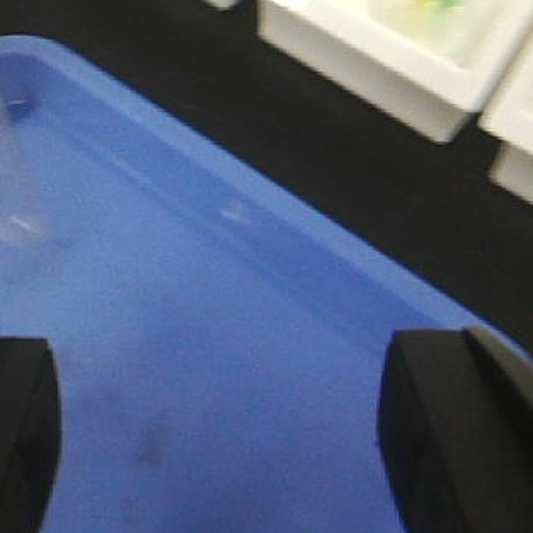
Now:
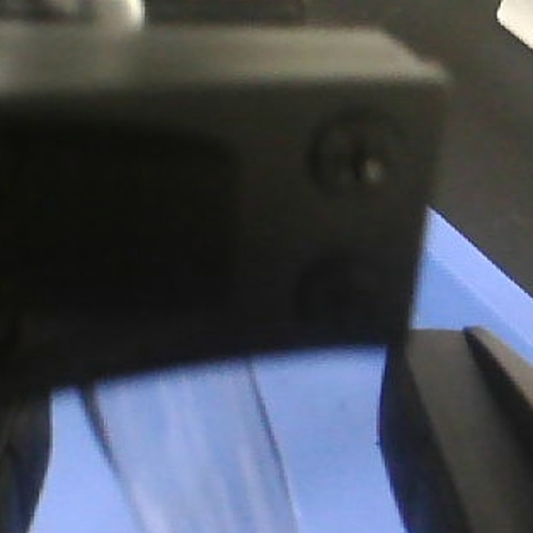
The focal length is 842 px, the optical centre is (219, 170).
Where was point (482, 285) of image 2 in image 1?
[259, 197]
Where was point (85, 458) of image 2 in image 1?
out of view
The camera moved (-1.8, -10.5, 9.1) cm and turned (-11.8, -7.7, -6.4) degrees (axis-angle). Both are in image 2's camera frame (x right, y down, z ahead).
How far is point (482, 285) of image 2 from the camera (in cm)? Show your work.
In image 1: (259, 197)
Lens distortion: small
Corrected for the turn = (259, 197) rotated by (11.8, 7.7, 6.4) degrees = (382, 32)
Disparity in y = 32 − 285 = -253 px
Pixels from centre = 32 − 170 = -138 px
Depth = (focal length × move down − pixels from centre × move ahead) / disparity = (842 × (-10.5) − (-138) × 9.1) / (-253) = (-8841 − (-1255.8)) / (-253) = -7585.2 / (-253) = 30.0 cm
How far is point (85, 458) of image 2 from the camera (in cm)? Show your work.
In image 1: out of view, so can't triangulate
Depth by eye ≈ 29.5 cm
